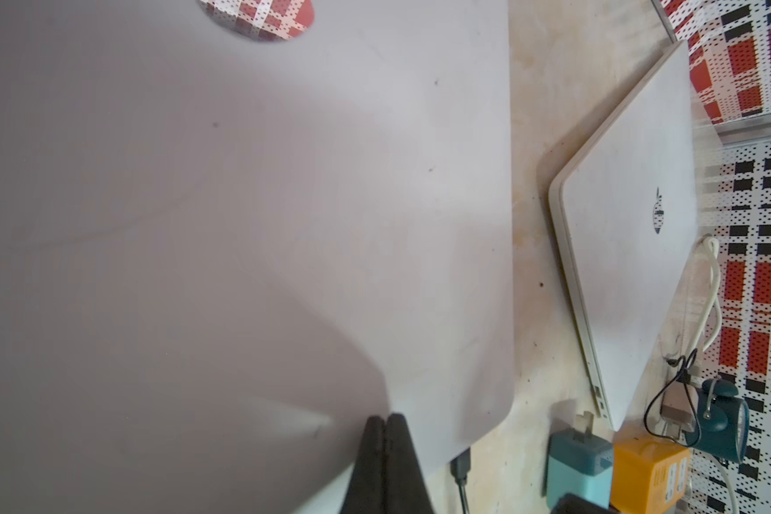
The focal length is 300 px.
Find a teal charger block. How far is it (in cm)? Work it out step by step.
Location: (580, 461)
Edge pixels: (547, 467), (612, 472)
Span in the image = √((612 − 547)² + (472 − 467)²) = 65 px
Real span ≈ 4.3 cm
Distance = focal length × real span ÷ span in the image = 300 × 4.3 ÷ 65 = 19.8 cm
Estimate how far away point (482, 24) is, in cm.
11.9
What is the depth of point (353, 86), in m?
0.088
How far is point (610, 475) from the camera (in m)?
0.201
